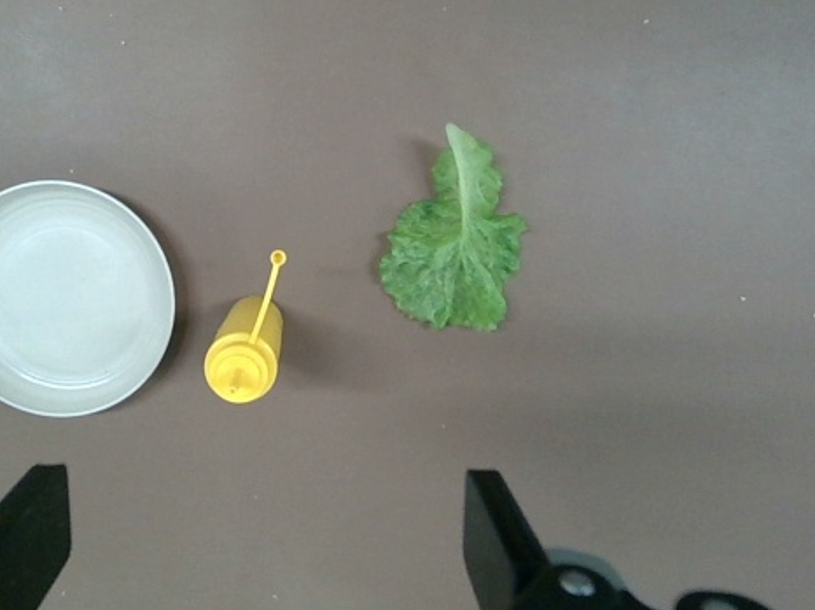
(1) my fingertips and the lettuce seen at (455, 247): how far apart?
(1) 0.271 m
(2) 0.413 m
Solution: (2)
